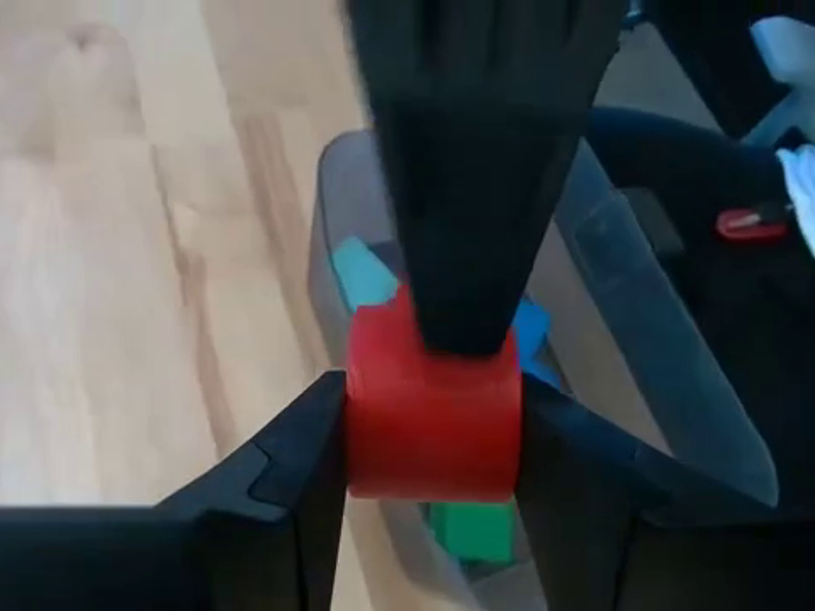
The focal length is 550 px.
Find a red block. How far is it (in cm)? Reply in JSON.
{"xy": [432, 416], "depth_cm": 9.1}
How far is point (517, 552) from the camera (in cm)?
24.9
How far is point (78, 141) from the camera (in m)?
0.29
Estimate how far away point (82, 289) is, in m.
0.25
